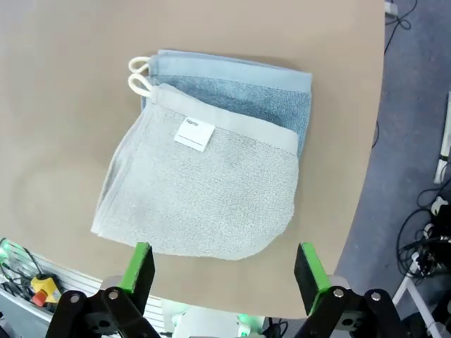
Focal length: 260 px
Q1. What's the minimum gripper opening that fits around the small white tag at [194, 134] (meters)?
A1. 0.030 m.

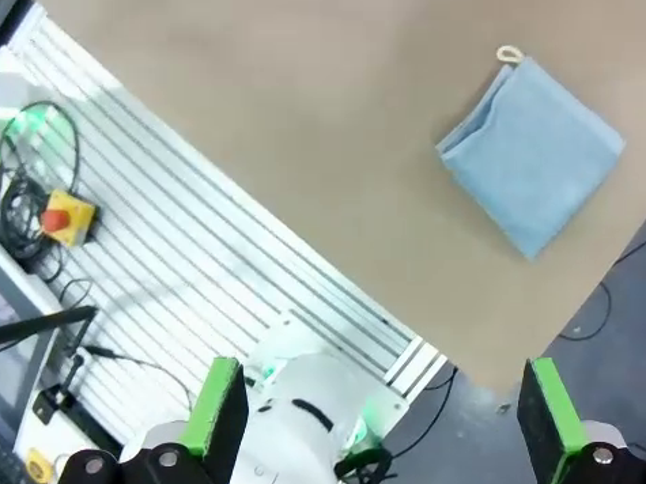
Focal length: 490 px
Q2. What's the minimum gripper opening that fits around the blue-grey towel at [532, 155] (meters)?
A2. 0.168 m.

